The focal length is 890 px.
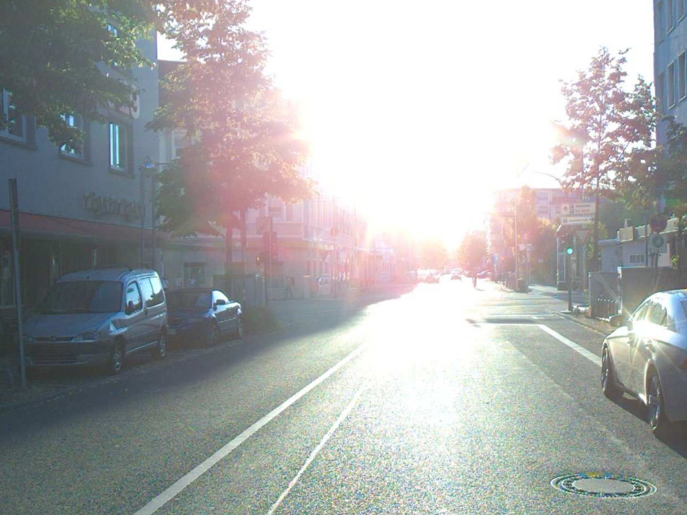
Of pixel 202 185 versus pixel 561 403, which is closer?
pixel 561 403

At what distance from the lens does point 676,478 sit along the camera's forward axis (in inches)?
260

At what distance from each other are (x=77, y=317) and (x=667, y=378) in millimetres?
10505

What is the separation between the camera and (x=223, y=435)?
28.6ft

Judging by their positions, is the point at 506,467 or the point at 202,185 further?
the point at 202,185

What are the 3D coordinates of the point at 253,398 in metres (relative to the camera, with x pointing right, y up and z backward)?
(-1.14, -1.70, -11.34)

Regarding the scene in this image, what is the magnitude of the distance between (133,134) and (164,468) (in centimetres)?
2365

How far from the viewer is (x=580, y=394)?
11.3m

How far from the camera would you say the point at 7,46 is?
36.2 ft

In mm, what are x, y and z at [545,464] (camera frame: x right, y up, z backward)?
(1625, -1591, -7010)

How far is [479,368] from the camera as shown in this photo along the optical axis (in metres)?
14.2

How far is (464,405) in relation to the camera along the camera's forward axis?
10183 millimetres

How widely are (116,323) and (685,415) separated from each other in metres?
10.3

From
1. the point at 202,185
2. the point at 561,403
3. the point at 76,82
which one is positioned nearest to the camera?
the point at 561,403

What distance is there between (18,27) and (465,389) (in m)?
7.42

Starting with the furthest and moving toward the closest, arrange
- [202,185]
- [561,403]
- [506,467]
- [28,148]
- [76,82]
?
[202,185] → [28,148] → [76,82] → [561,403] → [506,467]

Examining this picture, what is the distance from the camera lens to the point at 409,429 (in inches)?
342

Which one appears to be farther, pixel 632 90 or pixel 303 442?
pixel 632 90

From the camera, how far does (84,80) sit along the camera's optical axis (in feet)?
38.2

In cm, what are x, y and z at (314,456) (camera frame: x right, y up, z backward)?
(-24, -157, -739)

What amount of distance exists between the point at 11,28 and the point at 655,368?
366 inches

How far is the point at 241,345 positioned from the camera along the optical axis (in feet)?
70.9

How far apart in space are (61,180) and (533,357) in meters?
14.1
